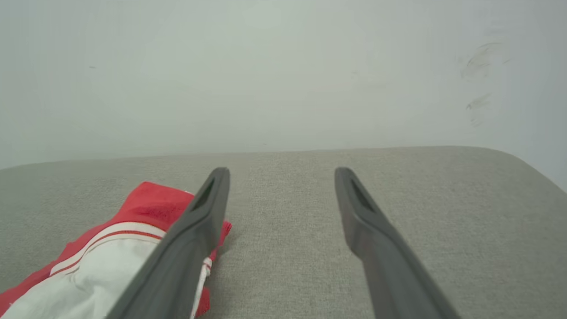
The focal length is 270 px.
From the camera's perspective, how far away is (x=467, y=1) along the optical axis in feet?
1.605

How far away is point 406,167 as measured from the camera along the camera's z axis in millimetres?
412

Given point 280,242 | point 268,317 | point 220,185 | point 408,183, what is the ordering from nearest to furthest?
point 220,185 < point 268,317 < point 280,242 < point 408,183

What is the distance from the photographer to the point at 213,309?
0.236m

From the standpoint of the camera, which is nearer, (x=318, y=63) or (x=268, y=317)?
(x=268, y=317)

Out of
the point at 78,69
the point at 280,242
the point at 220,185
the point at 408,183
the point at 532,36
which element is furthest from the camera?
the point at 78,69

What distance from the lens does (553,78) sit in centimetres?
53.9

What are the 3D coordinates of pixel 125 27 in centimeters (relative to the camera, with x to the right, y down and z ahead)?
(-33.8, -28.5, 55.7)

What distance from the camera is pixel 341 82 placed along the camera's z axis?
580mm

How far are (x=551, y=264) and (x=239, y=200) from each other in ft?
1.135

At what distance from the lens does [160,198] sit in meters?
0.259

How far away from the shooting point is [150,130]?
0.672m

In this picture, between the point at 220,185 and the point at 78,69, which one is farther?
the point at 78,69

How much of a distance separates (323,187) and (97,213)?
0.321 meters

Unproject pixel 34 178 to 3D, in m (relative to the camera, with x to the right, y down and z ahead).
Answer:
(-0.478, 0.037, 0.488)

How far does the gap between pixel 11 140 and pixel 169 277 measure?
1014 millimetres

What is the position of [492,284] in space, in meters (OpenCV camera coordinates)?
(0.192, 0.115, 0.238)

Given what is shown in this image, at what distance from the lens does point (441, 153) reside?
0.451 meters

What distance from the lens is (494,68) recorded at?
54.0 cm

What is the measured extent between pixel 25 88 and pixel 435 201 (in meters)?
0.935

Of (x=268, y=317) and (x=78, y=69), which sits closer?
(x=268, y=317)

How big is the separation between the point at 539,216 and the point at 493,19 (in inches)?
15.75

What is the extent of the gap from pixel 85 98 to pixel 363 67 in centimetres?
66.8
